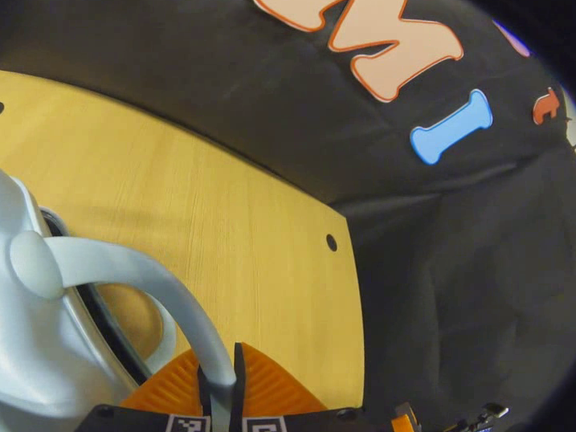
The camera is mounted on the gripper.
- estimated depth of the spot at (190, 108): 410 mm
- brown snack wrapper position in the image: brown snack wrapper not visible
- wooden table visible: yep
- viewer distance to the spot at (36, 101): 235 mm
